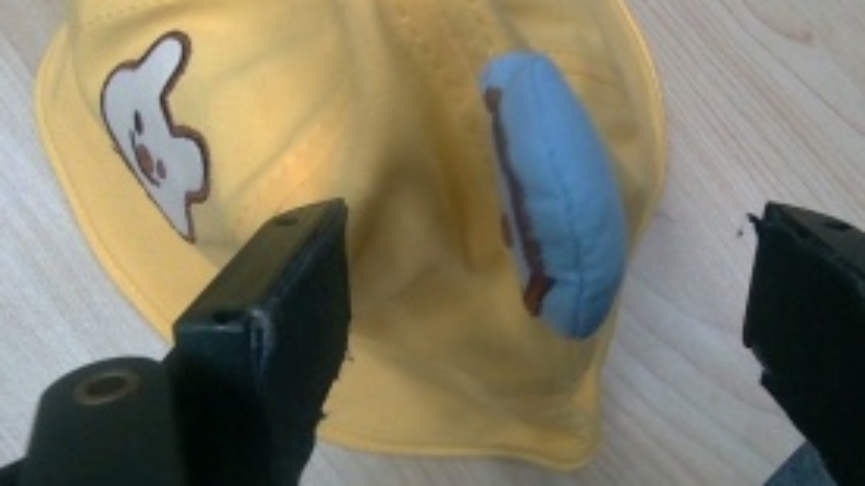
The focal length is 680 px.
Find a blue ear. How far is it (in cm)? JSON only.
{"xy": [562, 224], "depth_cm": 9.1}
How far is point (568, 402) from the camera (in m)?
0.20
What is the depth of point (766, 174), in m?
0.26
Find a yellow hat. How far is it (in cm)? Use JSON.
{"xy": [255, 70], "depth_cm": 13.4}
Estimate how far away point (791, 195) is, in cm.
25.6
